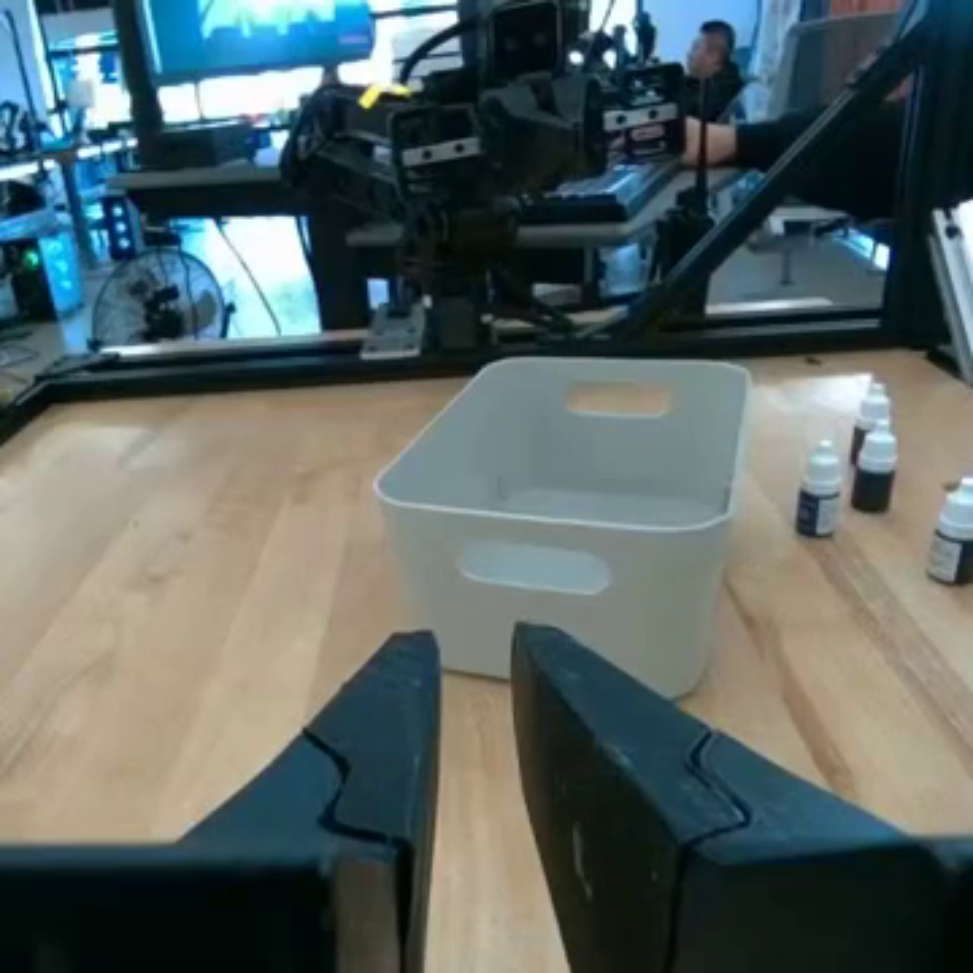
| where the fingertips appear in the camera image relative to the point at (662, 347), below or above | below |
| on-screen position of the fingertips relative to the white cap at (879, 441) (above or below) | below |
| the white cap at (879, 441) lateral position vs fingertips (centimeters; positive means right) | 25.0 |
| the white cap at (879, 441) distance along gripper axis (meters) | 0.348 |
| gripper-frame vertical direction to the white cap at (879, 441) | down |
